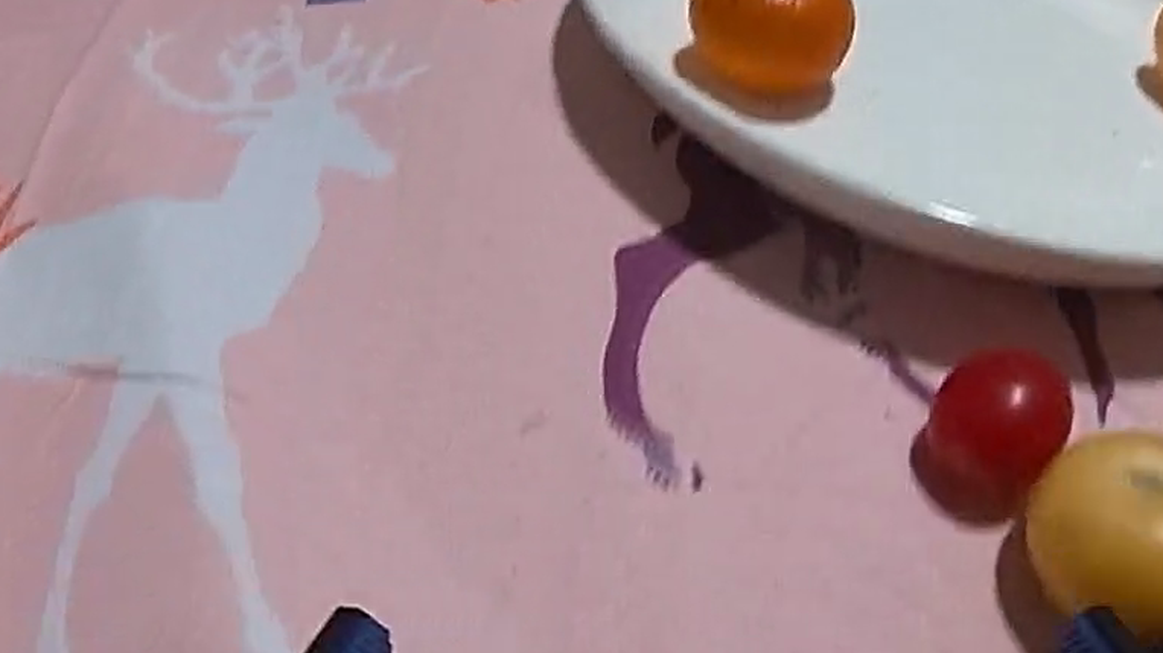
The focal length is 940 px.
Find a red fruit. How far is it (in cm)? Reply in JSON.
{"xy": [999, 423], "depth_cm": 17.9}
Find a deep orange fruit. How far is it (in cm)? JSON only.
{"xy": [771, 15], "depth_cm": 23.5}
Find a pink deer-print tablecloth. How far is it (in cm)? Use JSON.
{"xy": [433, 515], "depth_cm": 17.5}
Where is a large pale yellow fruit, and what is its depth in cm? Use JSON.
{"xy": [1136, 538], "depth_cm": 15.4}
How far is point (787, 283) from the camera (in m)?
0.225
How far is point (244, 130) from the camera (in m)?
0.245
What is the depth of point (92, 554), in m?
0.154
